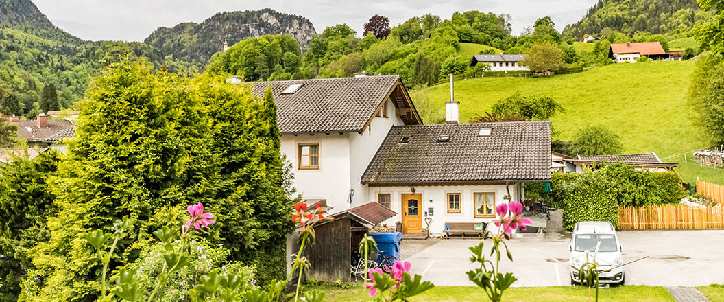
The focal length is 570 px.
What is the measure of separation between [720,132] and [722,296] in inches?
1252

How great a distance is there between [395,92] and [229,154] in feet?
52.8

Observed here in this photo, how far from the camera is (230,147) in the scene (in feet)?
39.9

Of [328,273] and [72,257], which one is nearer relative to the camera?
[72,257]

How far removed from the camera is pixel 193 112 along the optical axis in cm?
1104

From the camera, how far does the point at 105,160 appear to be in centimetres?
996

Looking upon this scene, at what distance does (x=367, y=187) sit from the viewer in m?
24.8

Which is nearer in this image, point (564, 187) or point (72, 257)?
point (72, 257)

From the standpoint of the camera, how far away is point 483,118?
1744 inches

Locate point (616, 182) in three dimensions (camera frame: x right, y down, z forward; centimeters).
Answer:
(1032, 120, 2489)

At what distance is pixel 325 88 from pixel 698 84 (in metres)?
31.1

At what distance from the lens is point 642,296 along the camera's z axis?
14.5 m

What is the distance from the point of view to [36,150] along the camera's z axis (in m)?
11.8

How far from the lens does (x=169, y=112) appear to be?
1061 centimetres

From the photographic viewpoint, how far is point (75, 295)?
30.2 feet

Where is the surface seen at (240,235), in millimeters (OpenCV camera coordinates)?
(-2608, 1768, 11963)

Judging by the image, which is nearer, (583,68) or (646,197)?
(646,197)

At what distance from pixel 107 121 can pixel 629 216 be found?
2166 centimetres

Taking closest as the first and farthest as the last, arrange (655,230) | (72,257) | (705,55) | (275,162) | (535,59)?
(72,257) < (275,162) < (655,230) < (705,55) < (535,59)

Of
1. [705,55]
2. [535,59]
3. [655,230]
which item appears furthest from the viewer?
[535,59]

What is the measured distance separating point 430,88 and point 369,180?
44318 mm

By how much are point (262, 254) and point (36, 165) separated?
5146mm

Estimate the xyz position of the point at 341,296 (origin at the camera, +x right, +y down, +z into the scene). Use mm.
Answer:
(-592, 3566, 14474)
